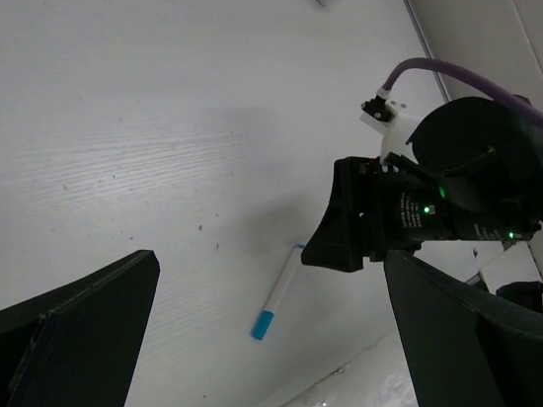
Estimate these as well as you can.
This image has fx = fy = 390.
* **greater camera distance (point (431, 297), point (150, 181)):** point (150, 181)
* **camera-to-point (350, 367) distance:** 0.451 metres
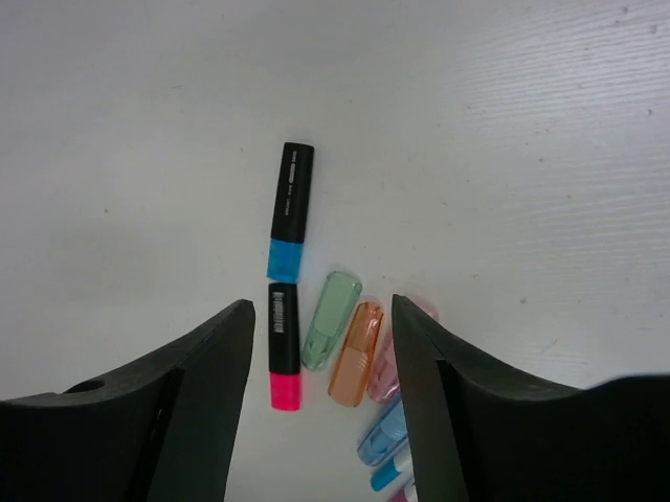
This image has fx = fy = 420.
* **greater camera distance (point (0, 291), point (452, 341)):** point (0, 291)
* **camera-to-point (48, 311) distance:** 0.446 metres
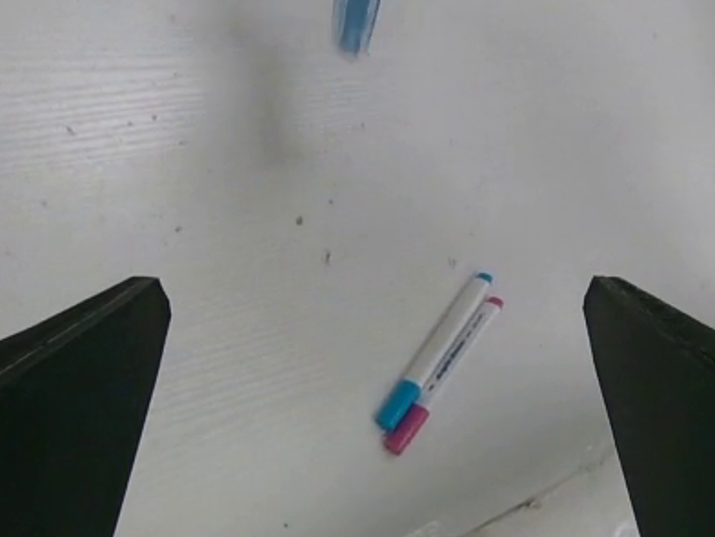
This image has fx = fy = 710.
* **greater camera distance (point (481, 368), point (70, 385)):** point (481, 368)
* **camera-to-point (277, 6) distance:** 0.430 metres
